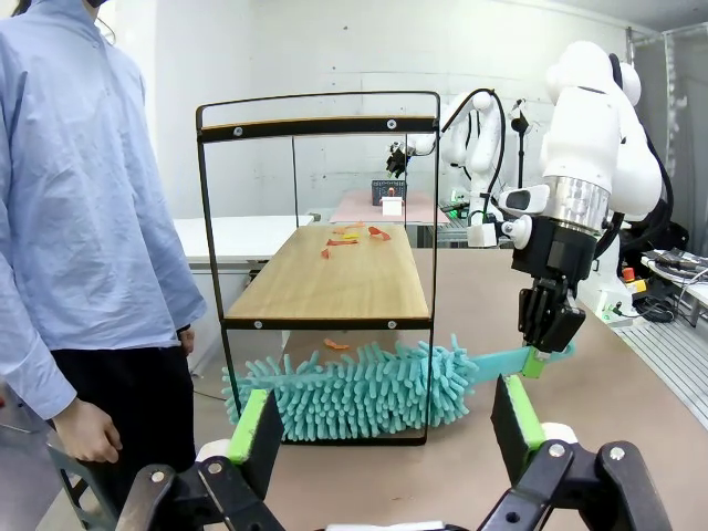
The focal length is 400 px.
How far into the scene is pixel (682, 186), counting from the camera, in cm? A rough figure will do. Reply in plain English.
The depth of pixel (682, 186) is 267 cm.
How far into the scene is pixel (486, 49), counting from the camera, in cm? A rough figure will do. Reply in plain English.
The depth of pixel (486, 49) is 319 cm.
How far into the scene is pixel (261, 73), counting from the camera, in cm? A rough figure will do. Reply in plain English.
The depth of pixel (261, 73) is 327 cm.
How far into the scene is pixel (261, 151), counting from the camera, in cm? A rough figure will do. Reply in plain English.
The depth of pixel (261, 151) is 348 cm.
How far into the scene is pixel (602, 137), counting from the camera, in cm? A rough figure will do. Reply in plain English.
The depth of pixel (602, 137) is 37 cm.
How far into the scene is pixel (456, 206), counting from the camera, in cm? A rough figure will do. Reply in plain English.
The depth of pixel (456, 206) is 248 cm.
